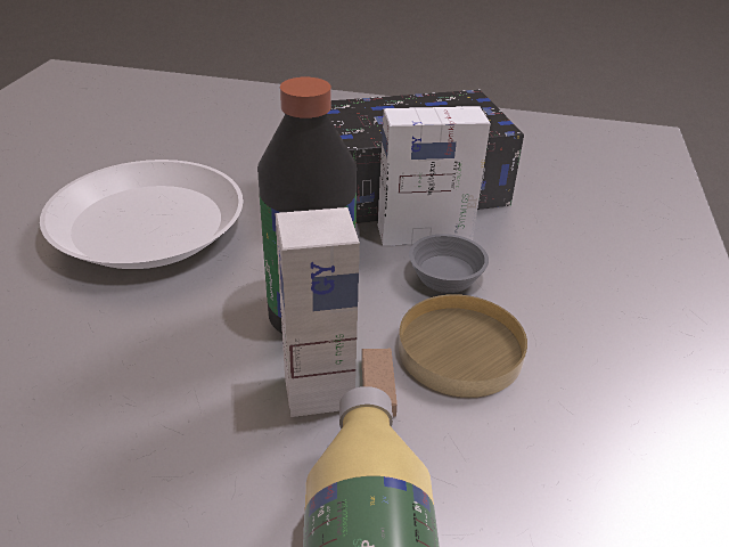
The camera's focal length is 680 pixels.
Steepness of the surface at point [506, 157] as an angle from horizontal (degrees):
90
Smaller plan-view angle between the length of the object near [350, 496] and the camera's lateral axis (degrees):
88
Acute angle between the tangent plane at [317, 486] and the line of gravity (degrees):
35
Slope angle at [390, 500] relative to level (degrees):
14
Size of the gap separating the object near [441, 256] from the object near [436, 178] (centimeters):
1.4
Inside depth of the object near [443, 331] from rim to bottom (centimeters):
1.2
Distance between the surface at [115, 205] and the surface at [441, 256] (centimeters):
29.1
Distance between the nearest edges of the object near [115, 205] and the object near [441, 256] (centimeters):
14.5
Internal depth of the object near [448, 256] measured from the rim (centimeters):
1.5
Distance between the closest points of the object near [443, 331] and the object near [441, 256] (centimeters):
1.2
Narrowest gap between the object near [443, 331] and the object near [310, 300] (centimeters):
3.9
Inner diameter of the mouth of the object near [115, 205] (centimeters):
15.7
